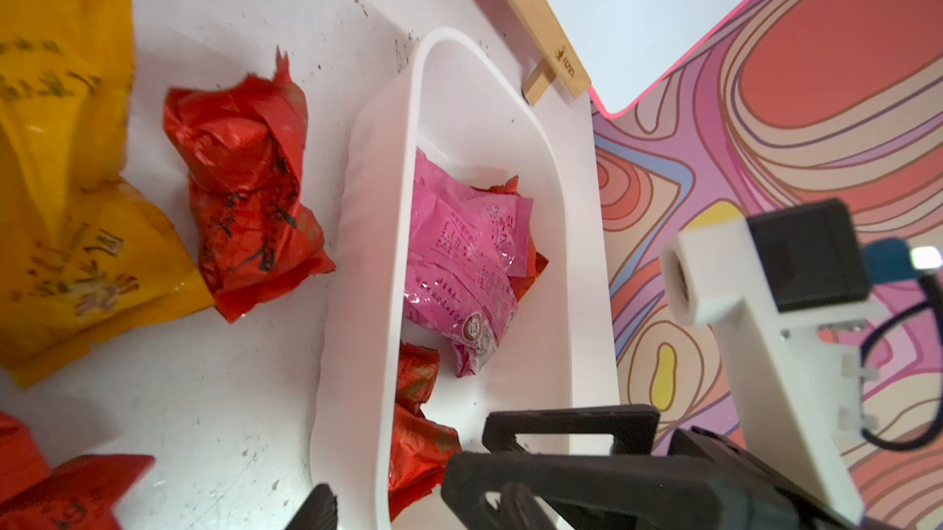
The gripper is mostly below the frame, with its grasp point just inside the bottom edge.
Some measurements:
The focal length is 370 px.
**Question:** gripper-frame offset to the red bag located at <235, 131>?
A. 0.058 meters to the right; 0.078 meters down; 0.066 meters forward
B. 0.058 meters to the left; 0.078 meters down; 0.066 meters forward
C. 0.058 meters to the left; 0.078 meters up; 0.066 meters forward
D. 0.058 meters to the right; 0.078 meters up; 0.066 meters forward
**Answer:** C

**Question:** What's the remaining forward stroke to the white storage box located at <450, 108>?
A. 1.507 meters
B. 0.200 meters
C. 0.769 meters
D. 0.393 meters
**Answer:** B

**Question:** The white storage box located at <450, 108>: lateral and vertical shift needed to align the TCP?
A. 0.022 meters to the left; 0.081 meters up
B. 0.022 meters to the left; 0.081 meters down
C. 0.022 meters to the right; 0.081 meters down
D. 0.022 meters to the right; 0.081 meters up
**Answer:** D

